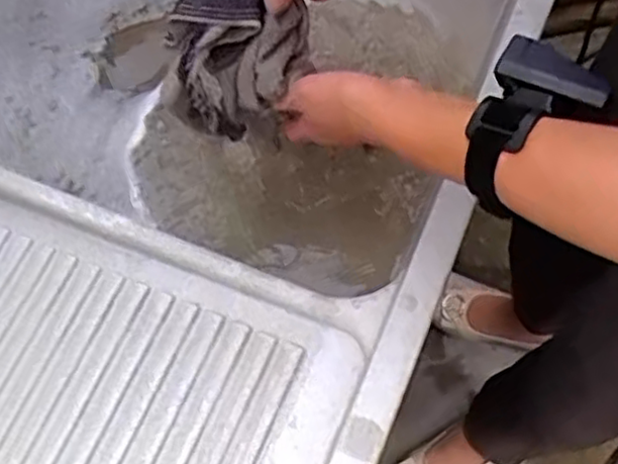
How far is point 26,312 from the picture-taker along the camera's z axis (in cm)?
57.5

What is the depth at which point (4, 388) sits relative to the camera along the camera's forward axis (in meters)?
0.548

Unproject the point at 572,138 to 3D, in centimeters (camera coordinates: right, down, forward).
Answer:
(14.1, -4.9, 38.6)

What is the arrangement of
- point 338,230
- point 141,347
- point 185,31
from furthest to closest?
point 338,230
point 141,347
point 185,31

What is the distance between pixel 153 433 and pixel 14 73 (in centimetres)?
37.6

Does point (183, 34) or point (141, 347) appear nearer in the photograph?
point (183, 34)

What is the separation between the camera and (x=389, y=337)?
51.8cm

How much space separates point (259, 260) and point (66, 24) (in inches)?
12.02

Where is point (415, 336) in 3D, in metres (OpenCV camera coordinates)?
(0.076, 0.074, 0.514)

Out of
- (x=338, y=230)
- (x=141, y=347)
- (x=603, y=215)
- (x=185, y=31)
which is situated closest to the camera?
(x=603, y=215)

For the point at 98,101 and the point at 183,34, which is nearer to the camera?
the point at 183,34

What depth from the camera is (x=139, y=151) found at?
2.135 ft

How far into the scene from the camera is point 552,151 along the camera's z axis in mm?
386

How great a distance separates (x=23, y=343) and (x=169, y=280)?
0.397ft

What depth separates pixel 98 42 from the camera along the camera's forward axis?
70.1 cm

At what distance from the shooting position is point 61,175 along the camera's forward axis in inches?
25.46

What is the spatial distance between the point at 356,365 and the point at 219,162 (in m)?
0.228

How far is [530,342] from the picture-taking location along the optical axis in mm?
1228

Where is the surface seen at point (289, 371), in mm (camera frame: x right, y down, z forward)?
(-14, 103, 531)

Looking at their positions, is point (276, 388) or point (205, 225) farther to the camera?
point (205, 225)

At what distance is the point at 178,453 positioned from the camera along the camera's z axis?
51.6 centimetres

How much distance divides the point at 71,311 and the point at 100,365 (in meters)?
0.053

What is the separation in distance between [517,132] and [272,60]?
177 millimetres
